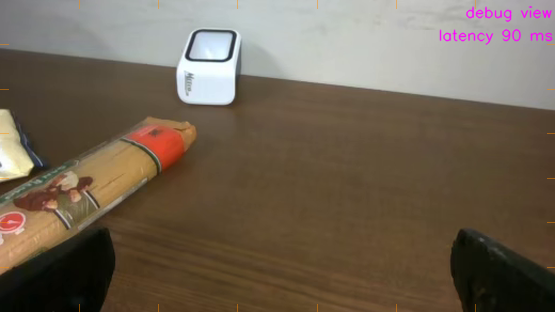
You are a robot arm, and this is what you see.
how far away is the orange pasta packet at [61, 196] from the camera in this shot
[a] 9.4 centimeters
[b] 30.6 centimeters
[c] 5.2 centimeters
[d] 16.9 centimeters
b
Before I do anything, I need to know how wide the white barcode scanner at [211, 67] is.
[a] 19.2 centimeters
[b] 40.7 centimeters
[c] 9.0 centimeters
c
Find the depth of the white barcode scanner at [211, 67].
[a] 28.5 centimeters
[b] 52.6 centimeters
b
